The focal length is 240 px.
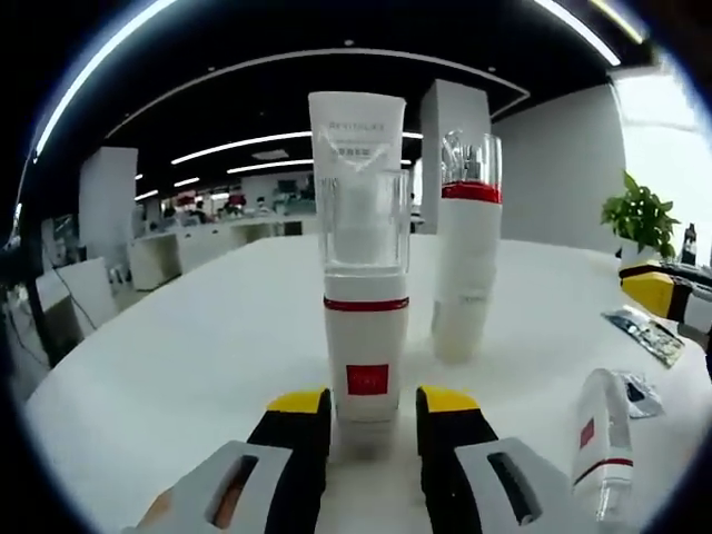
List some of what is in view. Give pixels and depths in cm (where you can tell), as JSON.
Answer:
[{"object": "tube", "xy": [356, 134], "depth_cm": 11.6}, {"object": "white table", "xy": [167, 367]}, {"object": "red-banded bottle", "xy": [467, 267], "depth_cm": 14.9}, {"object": "pump bottle", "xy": [365, 306], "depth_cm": 7.5}]

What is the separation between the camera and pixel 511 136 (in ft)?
8.305

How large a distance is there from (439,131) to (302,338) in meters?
2.785

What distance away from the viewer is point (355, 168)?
12.1 centimetres

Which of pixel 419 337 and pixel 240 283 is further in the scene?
pixel 240 283

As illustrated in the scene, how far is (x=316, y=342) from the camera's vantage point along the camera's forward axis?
0.645ft

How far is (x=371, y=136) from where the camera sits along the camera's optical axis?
118mm

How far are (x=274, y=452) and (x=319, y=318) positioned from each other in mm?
187

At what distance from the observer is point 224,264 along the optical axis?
470 millimetres

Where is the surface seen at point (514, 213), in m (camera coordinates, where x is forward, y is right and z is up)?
(2.828, 2.120, 0.985)

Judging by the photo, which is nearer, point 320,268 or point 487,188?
point 487,188

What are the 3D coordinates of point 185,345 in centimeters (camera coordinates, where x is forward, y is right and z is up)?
(16.9, -17.3, -6.1)

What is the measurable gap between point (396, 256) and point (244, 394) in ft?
0.437

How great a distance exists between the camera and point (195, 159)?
11.515 feet

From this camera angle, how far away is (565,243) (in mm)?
1947

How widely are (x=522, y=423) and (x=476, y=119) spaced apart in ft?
10.273

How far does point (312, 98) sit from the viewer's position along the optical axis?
108 millimetres

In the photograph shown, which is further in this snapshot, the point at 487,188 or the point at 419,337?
the point at 419,337
